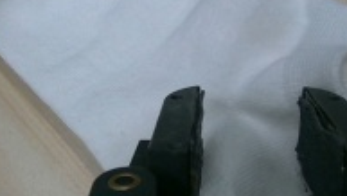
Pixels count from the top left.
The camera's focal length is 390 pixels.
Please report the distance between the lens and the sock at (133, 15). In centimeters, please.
13.9 centimeters.

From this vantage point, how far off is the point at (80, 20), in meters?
0.146 meters.

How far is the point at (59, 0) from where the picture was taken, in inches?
6.0 inches.

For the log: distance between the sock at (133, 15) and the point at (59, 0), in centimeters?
3.3 centimeters.

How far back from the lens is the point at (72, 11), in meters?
0.149 meters.

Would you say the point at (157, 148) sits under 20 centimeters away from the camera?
Yes.

